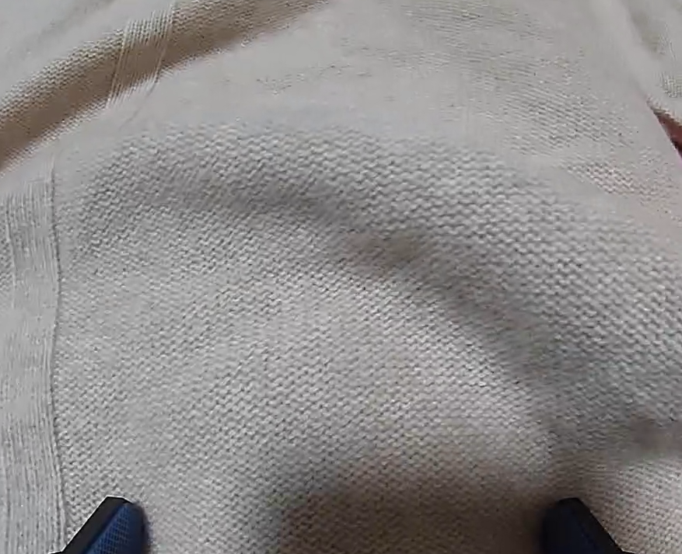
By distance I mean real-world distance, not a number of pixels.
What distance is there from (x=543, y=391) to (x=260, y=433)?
0.068 m

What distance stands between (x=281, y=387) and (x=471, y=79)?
0.116m

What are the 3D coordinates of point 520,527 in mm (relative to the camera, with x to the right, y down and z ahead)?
(43, 58, 96)

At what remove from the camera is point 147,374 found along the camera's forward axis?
0.393ft

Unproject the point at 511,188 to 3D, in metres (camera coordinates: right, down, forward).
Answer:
(0.037, -0.021, 0.101)

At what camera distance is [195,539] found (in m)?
0.098

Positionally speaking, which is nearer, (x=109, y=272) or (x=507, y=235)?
(x=507, y=235)

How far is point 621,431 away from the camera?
9.5cm

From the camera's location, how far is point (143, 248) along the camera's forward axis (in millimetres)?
132

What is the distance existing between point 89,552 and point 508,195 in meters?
0.118

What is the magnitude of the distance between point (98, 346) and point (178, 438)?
0.127ft

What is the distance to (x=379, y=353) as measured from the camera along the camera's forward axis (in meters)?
0.112

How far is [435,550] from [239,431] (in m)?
0.054

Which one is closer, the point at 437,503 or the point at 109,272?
the point at 437,503

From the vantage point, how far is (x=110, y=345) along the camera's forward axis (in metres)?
0.124

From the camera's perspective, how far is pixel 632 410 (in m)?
0.091

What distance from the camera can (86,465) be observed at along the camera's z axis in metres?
0.111

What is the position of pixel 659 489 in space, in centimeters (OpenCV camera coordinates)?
(8.0, 4.9, 9.1)

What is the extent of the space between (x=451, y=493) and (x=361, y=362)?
0.122 feet

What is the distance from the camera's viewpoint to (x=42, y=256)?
0.139 m
